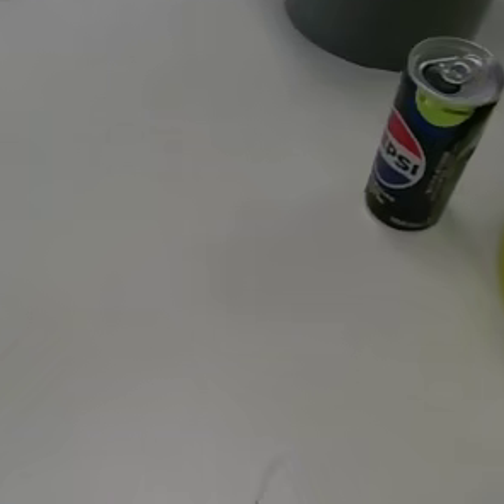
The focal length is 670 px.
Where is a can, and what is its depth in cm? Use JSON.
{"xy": [443, 99], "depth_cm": 33.2}
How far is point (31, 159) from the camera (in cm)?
40.7
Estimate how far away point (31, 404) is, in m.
0.323
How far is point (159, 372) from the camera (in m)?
0.343
